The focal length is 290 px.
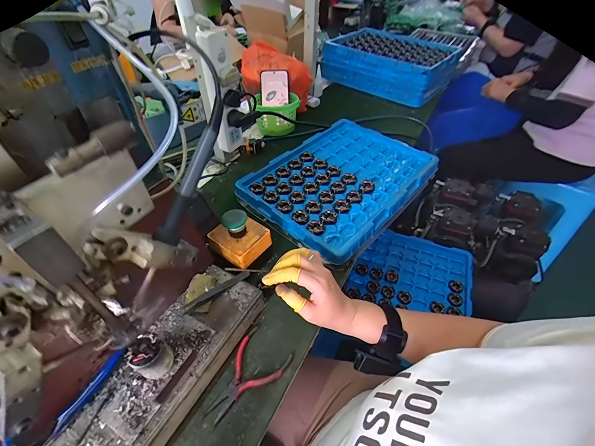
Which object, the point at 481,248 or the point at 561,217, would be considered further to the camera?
the point at 561,217

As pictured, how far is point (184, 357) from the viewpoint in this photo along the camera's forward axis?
32.5 centimetres

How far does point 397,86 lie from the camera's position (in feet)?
2.875

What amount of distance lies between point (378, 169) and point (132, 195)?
0.518m

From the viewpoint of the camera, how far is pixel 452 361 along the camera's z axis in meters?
0.288

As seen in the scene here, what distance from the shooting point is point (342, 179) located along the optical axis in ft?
2.027

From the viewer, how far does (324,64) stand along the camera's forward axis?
102.5cm

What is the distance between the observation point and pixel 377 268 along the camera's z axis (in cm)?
75.9

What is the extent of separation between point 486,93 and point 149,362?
1266 mm

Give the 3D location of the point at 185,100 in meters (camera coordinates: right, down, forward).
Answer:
(-0.330, -0.359, 0.863)

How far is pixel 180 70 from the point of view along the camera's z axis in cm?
87.5

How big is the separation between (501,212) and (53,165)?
1.090 metres

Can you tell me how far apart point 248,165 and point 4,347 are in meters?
0.570

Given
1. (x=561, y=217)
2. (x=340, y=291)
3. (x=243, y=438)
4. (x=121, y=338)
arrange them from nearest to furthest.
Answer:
(x=121, y=338) → (x=243, y=438) → (x=340, y=291) → (x=561, y=217)

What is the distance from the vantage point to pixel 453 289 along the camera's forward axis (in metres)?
0.718

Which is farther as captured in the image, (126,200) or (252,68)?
(252,68)

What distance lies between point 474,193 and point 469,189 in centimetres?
1.9

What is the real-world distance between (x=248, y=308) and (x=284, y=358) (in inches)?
3.37

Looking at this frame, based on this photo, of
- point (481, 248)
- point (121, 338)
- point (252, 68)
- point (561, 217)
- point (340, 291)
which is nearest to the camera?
point (121, 338)

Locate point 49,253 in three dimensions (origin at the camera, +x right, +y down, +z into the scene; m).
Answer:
(-0.140, 0.017, 0.165)

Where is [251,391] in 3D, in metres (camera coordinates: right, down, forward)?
(-0.059, 0.217, 0.378)

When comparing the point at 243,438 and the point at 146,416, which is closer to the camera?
the point at 146,416

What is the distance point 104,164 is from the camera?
0.207m
